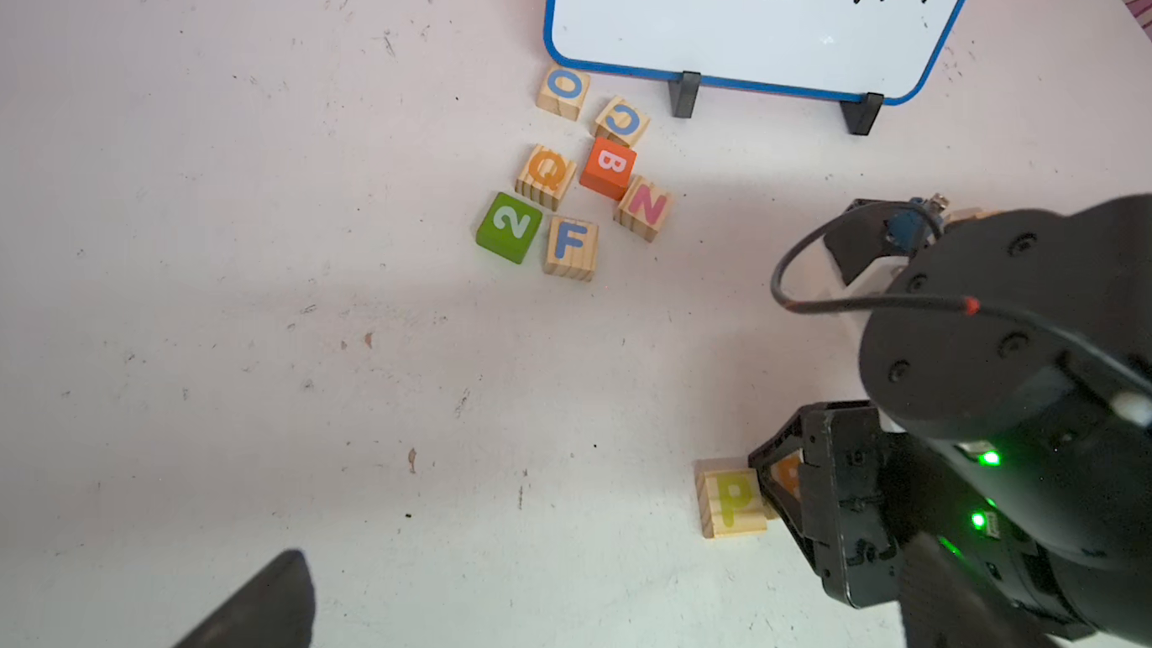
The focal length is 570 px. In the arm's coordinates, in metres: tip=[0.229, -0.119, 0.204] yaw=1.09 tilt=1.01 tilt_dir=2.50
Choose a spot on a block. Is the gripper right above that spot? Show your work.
Block: at (505, 236)
Going straight down, the gripper lands at: (476, 598)
Gap right in the image ~ -0.002 m
Gap up in the image ~ 0.172 m
Image right, in the arm's axes = (cos(yaw), sin(yaw)) = (cos(1.09), sin(1.09)) = (0.462, 0.887)
Image up, in the arm's axes = (-sin(yaw), cos(yaw)) = (-0.887, 0.462)
Move = gap right * image right + gap up * image up = -0.002 * (0.462, 0.887) + 0.172 * (-0.887, 0.462) = (-0.153, 0.078) m
Goal = tip + move = (0.229, -0.119) + (-0.153, 0.078) = (0.076, -0.041) m
Length of the move = sqrt((-0.153)**2 + 0.078**2) = 0.172 m
Lined up (within 0.02 m)? 0.172 >= 0.02, so no
